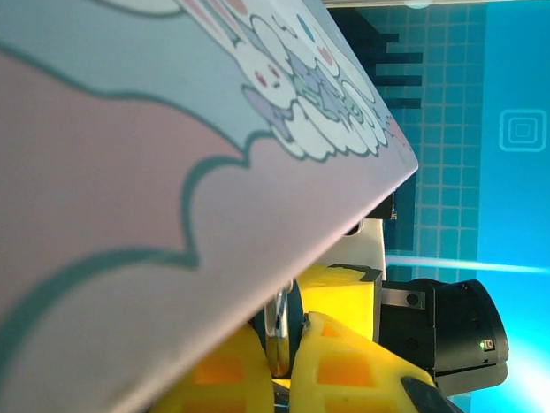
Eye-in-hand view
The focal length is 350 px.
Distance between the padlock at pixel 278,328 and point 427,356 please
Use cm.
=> approx 12.0 cm
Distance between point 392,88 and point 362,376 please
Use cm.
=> approx 66.8 cm
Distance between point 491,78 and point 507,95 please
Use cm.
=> approx 4.2 cm
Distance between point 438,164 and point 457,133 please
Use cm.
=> approx 6.5 cm
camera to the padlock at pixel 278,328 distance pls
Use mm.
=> 76 mm or so.
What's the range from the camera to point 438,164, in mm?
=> I'd estimate 625 mm.
